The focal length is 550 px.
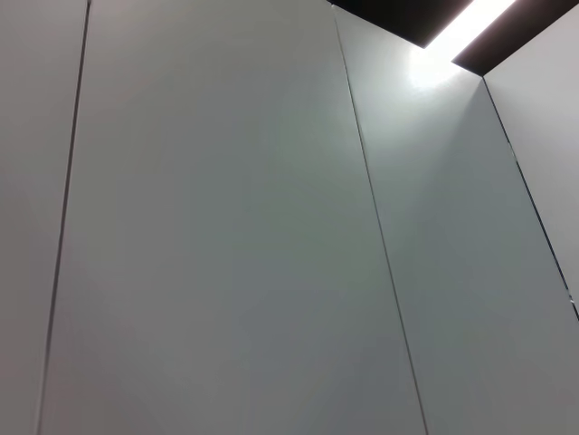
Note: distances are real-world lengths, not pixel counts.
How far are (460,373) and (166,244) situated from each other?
0.413m

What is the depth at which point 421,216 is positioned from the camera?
805 mm

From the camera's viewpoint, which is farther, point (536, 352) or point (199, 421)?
point (536, 352)

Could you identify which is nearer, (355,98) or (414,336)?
(414,336)

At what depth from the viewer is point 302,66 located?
804 millimetres

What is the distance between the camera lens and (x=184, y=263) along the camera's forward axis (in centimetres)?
55.8

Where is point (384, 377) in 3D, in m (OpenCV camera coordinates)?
(0.115, 0.181, 0.635)

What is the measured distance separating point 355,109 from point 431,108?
19.8 cm

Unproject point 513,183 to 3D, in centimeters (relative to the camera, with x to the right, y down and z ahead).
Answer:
(41.4, -6.6, 100.2)

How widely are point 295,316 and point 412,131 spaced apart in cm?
42.4

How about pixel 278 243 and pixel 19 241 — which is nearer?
pixel 19 241

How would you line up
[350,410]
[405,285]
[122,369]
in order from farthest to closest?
[405,285], [350,410], [122,369]

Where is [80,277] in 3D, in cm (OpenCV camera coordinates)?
(-18.2, 5.2, 49.8)

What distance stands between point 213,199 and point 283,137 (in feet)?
0.510

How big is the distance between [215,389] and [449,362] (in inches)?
12.99

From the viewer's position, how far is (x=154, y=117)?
616 mm

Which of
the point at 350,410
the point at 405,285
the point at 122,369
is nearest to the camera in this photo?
the point at 122,369

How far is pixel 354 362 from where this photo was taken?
62.2 centimetres

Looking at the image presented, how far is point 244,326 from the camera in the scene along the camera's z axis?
0.564 metres

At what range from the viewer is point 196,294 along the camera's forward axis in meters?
0.551

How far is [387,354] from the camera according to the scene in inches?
25.74

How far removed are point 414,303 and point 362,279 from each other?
0.087 m

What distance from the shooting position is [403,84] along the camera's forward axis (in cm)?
93.9
